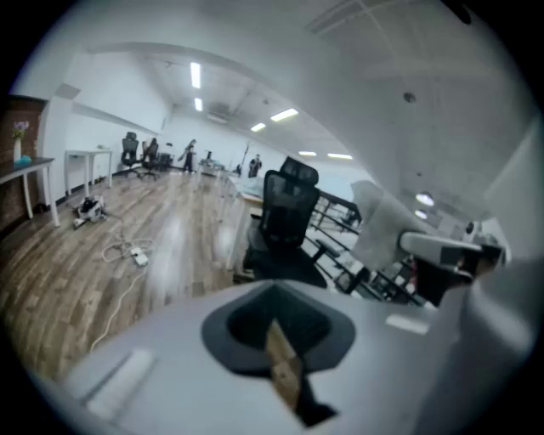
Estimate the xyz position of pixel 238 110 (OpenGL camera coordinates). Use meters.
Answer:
(-1.402, 4.229, -4.074)

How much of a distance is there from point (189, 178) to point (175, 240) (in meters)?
3.79

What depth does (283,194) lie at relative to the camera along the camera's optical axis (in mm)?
973

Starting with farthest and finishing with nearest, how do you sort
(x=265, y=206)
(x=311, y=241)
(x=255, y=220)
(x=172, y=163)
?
(x=172, y=163), (x=255, y=220), (x=311, y=241), (x=265, y=206)

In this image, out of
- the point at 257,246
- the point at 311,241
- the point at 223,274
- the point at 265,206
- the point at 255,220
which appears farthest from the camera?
the point at 255,220

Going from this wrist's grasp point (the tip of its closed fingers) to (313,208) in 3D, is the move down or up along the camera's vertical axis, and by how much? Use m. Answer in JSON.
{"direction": "up", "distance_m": 0.126}

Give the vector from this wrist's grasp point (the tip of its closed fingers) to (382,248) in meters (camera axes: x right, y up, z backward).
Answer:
(0.141, 0.010, -0.032)

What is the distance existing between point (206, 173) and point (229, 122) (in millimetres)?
2465

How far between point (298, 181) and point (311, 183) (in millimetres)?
118

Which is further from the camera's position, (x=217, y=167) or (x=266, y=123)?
(x=266, y=123)

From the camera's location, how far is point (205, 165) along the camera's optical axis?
2.92 metres

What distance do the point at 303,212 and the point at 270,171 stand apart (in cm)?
43.4

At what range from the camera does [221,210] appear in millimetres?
2483

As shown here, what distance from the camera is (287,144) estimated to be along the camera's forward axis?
5.70 meters

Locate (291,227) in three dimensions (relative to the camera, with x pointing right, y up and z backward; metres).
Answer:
(0.142, -0.087, -1.043)

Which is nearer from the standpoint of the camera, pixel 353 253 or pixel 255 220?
pixel 353 253

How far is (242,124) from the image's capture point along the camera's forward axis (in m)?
4.89

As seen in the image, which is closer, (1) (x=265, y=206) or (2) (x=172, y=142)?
(1) (x=265, y=206)

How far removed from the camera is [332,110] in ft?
4.93

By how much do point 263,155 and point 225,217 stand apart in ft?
14.62

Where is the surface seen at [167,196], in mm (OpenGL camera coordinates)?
(-2170, 410, -2132)

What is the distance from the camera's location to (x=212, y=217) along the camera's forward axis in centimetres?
208.2

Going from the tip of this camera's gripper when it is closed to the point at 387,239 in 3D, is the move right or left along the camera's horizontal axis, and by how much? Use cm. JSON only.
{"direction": "right", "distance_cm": 14.6}

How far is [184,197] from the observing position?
2392 mm

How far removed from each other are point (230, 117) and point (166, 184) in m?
4.05

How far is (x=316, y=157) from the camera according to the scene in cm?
571.7

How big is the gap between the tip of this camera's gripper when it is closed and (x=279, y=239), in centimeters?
93.5
